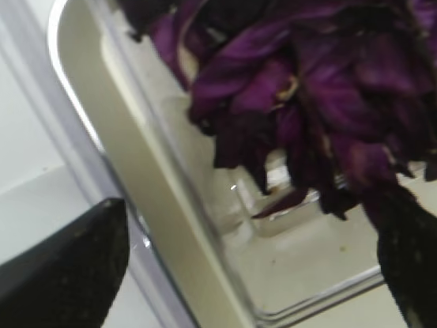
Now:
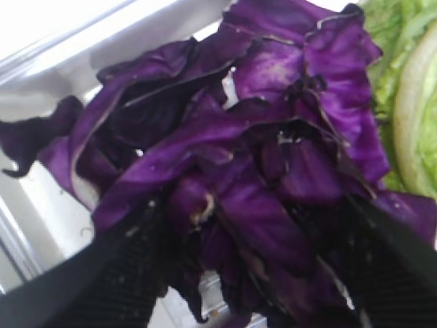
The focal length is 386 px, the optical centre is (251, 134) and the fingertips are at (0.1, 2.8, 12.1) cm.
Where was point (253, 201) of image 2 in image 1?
[334, 80]
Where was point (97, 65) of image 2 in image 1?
out of view
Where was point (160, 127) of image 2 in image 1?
[252, 11]
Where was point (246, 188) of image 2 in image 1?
[329, 68]
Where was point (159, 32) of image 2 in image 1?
out of view
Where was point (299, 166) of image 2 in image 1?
[374, 53]
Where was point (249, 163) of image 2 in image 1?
[335, 45]
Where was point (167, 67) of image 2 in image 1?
out of view
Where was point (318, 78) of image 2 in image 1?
out of view
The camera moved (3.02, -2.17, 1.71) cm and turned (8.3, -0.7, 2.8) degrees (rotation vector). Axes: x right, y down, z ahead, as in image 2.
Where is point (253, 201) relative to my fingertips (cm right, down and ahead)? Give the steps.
Match in image 1: (334, 80)
Lens distortion: small
Corrected for the turn = (334, 80) rotated by (-8.3, 0.7, -2.8) degrees = (337, 132)
Parallax in x = 337 - 253 = 84 px
Pixels from centre = 337 - 251 = 86 px
Depth = (focal length × move right - pixels from centre × move ahead) / parallax = (386 × 3.02 - 86 × 1.71) / 84 = (1165.72 - 147.06) / 84 = 1018.66 / 84 = 12.1 cm
Right of the camera = (x - centre x) × depth / focal length = (253 - 251) × 12.1 / 386 = 0.1 cm
Down from the camera = (y - centre y) × depth / focal length = (201 - 134) × 12.1 / 386 = 2.1 cm
Offset = (right, down, depth) - fingertips = (0.1, 2.1, 12.1) - (0.1, 2.8, 12.1) = (0.0, -0.7, 0.0) cm
Between the fingers? yes
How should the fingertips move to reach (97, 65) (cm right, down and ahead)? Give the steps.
Match in image 1: out of view, so can't triangulate
Depth ≈ 12.7 cm
Right of the camera = (x - centre x) × depth / focal length = (97 - 251) × 12.7 / 386 = -5.1 cm
Down from the camera = (y - centre y) × depth / focal length = (65 - 134) × 12.7 / 386 = -2.3 cm
Offset = (right, down, depth) - fingertips = (-5.1, -2.3, 12.7) - (0.1, 2.8, 12.1) = (-5.2, -5.1, 0.6) cm
Between the fingers? no
